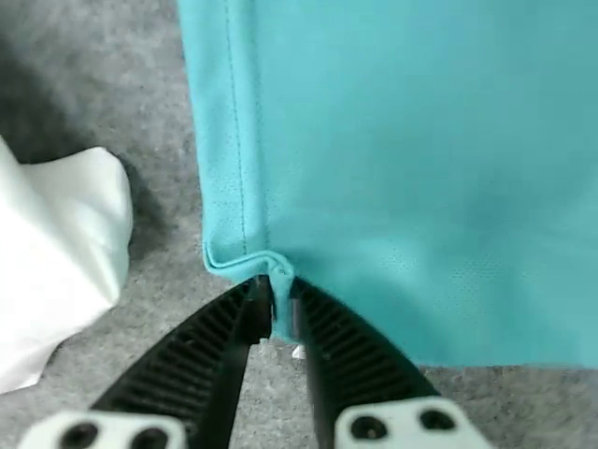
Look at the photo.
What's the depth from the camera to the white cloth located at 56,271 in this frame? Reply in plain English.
The white cloth located at 56,271 appears at a camera distance of 10.7 cm.
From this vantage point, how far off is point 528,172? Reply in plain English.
The depth of point 528,172 is 13.2 cm.
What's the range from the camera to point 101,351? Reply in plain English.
Measured from the camera, point 101,351 is 16.3 cm away.
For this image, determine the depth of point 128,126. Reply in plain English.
The distance between the lens and point 128,126 is 13.1 cm.
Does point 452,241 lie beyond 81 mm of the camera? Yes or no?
yes
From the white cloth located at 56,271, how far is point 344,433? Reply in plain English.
The straight-line distance between the white cloth located at 56,271 and point 344,433 is 8.0 cm.
